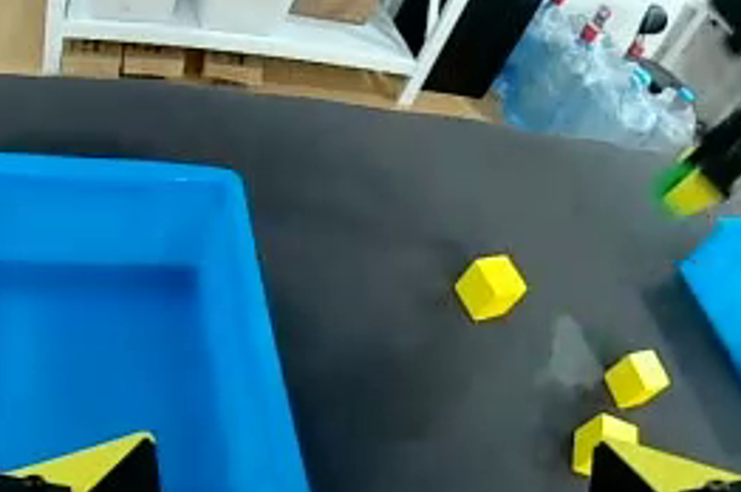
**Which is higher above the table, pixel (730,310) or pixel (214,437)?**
pixel (730,310)

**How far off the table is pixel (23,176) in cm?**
6.6 cm

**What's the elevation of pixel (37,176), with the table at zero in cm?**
6.7 cm

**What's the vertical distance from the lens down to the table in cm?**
27.5 cm

